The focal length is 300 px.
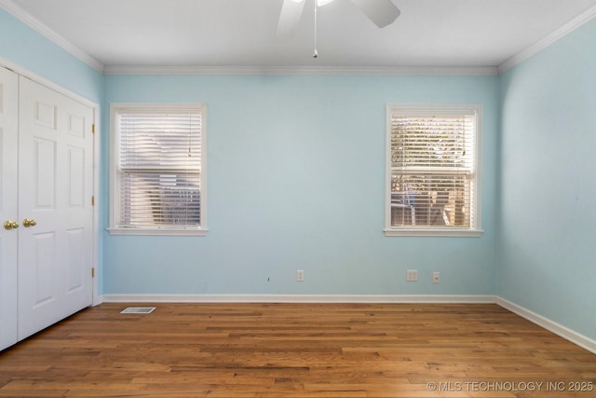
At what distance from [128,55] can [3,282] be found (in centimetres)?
239

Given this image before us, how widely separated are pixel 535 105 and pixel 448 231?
1527 millimetres

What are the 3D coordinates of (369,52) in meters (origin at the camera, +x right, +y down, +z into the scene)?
(0.74, -1.52, 3.11)

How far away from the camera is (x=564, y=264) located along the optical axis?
264 cm

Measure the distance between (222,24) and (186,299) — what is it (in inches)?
114

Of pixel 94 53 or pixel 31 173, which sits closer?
pixel 31 173

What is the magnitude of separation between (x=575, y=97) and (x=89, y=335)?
4696 millimetres

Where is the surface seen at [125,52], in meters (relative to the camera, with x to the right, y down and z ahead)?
(-1.81, -1.53, 3.12)

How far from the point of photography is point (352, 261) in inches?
138

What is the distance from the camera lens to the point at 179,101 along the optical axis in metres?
3.46

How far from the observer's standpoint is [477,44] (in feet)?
9.68

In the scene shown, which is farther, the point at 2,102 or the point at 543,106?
the point at 543,106

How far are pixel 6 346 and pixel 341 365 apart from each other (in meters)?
2.59

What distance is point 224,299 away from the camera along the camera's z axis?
11.4ft

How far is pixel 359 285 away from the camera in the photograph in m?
3.50

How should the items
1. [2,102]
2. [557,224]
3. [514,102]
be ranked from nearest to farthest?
[2,102] → [557,224] → [514,102]

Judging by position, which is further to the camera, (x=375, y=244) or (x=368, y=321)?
(x=375, y=244)

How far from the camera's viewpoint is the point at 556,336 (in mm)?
2645

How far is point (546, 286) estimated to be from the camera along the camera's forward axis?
9.30 ft

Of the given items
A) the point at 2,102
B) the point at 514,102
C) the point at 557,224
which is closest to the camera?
the point at 2,102

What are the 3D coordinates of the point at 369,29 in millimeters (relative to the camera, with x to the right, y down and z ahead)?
(638, -1517, 2676)

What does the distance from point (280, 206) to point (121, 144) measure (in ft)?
6.59

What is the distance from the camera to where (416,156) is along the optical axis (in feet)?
11.6
